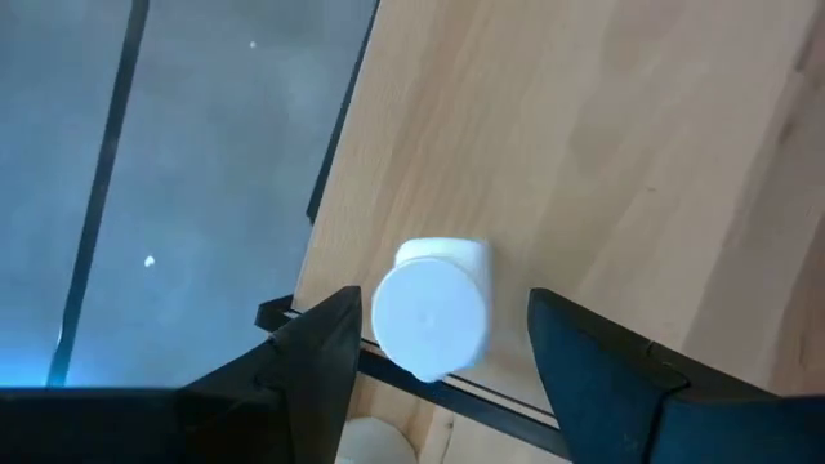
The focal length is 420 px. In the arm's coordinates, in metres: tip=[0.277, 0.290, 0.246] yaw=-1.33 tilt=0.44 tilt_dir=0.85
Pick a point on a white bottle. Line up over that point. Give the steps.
White bottle: pixel (432, 307)
Where the gripper would land: (466, 297)
Error right in the picture ≈ -0.011 m
Error up in the picture ≈ -0.003 m
Picture right, in the arm's axes = (cos(yaw), sin(yaw)) = (cos(-1.33), sin(-1.33)) = (0.238, -0.971)
Picture up, in the arm's axes = (-sin(yaw), cos(yaw)) = (0.971, 0.238)
Move = error right × picture right + error up × picture up = -0.011 × (0.238, -0.971) + (-0.003) × (0.971, 0.238) = (-0.006, 0.010) m
New position = tip + move = (0.277, 0.290) + (-0.006, 0.010) = (0.271, 0.300) m
Length of the move = √((-0.006)² + 0.010²) = 0.012 m
Lined up to begin with (within 0.02 m)? 0.012 < 0.02, so yes
